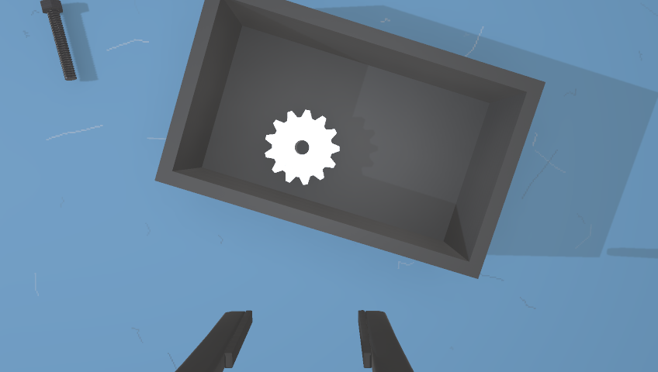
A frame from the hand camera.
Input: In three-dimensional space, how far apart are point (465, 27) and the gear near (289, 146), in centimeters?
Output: 11.5cm.
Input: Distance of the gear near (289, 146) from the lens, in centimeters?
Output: 22.7cm.
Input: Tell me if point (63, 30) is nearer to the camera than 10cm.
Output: No.
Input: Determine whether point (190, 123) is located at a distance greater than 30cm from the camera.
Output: No.
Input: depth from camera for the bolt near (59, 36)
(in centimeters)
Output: 23.2cm.
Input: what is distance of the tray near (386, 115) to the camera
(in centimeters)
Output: 23.8cm.
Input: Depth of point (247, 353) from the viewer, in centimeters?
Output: 25.2cm.
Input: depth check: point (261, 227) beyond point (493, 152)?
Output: Yes.
